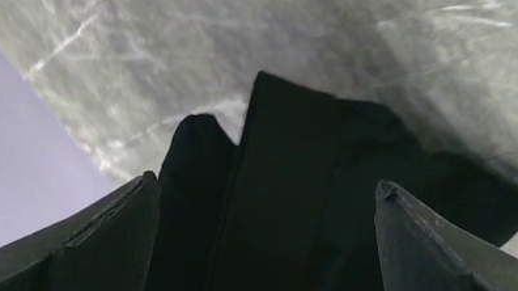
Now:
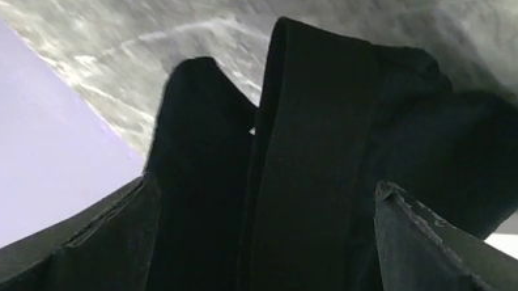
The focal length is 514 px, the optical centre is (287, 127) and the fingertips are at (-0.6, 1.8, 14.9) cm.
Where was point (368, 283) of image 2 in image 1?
out of view
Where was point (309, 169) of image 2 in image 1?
[276, 193]
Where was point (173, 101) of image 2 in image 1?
[176, 150]
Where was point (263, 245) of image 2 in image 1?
[231, 253]
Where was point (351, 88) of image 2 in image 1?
[316, 129]
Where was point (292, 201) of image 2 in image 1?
[259, 218]
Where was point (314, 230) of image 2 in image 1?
[278, 245]
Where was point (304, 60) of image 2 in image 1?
[275, 105]
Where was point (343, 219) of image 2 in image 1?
[305, 239]
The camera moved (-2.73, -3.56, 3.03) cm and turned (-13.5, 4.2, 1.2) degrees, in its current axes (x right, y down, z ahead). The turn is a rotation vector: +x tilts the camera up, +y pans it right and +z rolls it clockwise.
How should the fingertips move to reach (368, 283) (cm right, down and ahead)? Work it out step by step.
In image 1: out of view, so can't triangulate
Estimated depth ≈ 18.5 cm
Right of the camera = (x - centre x) × depth / focal length = (368 - 287) × 18.5 / 514 = 2.9 cm
Down from the camera = (y - centre y) × depth / focal length = (283 - 127) × 18.5 / 514 = 5.6 cm
From the fingertips = (right, down, depth) - fingertips = (2.9, 5.6, 18.5) - (-0.6, 1.8, 14.9) = (3.5, 3.8, 3.6) cm
Is that point where the fingertips would close? no
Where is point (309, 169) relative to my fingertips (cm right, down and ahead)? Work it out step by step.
In image 1: (276, 193)
Lens distortion: small
With the camera's turn undone = (276, 193) rotated by (13.5, -4.2, -1.2) degrees = (238, 72)
Shift in y = 72 - 169 = -97 px
Pixels from centre = 72 - 127 = -55 px
Depth = (focal length × move down - pixels from centre × move ahead) / shift = (514 × (-3.56) - (-55) × 3.03) / (-97) = (-1829.84 - (-166.65)) / (-97) = -1663.19 / (-97) = 17.1 cm
Right of the camera = (x - centre x) × depth / focal length = (309 - 287) × 17.1 / 514 = 0.7 cm
Down from the camera = (y - centre y) × depth / focal length = (169 - 127) × 17.1 / 514 = 1.4 cm
From the fingertips = (right, down, depth) - fingertips = (0.7, 1.4, 17.1) - (-0.6, 1.8, 14.9) = (1.3, -0.4, 2.2) cm
Is that point where the fingertips would close? no
